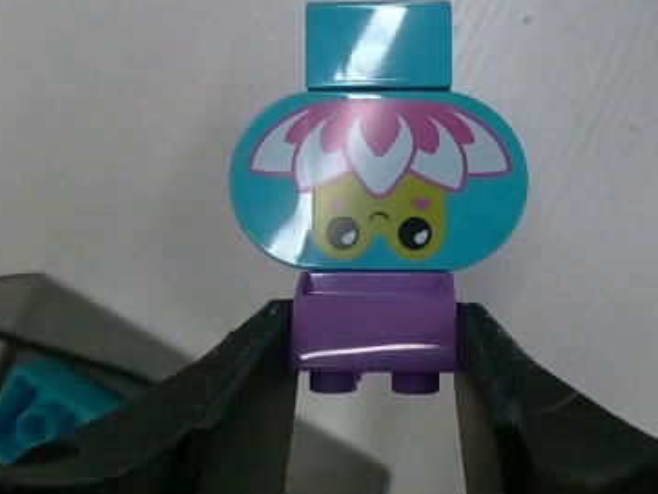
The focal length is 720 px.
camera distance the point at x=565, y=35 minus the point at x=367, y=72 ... 7.7 centimetres
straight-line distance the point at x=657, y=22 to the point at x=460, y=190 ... 12.7 centimetres
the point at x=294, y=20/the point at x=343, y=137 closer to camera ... The point at x=343, y=137
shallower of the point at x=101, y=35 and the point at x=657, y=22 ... The point at x=657, y=22
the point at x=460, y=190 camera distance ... 14.7 centimetres
